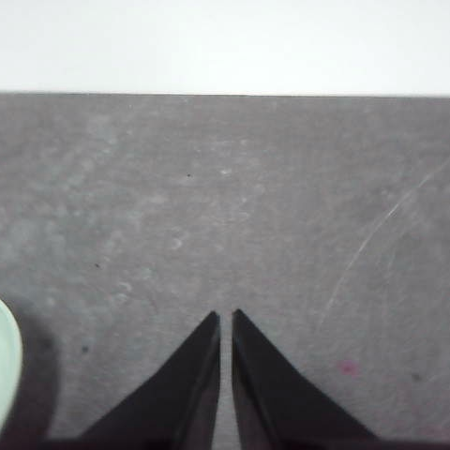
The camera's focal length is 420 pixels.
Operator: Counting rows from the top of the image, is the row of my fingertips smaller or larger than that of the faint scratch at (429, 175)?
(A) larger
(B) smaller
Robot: (A)
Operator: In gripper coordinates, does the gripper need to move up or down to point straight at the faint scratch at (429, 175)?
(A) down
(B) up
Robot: (A)
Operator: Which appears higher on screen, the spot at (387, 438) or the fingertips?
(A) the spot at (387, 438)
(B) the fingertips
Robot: (B)
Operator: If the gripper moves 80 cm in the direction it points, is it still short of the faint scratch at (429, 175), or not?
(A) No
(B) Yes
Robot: (A)
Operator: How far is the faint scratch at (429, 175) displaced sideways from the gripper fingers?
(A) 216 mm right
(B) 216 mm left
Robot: (A)
